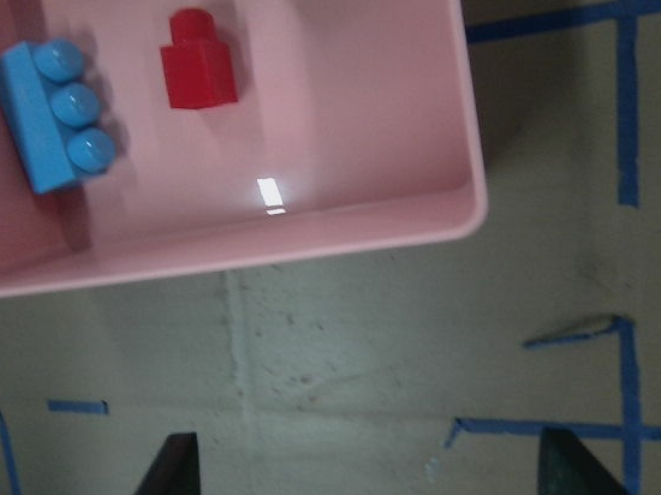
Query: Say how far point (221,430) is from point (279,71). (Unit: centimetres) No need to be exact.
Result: 26 centimetres.
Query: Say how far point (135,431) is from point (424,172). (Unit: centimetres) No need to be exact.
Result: 30 centimetres.
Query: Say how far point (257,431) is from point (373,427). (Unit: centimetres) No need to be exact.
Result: 9 centimetres.
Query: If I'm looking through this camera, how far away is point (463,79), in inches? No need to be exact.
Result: 9 inches.
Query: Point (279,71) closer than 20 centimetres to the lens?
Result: Nope.
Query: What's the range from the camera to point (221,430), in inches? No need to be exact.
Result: 16 inches.
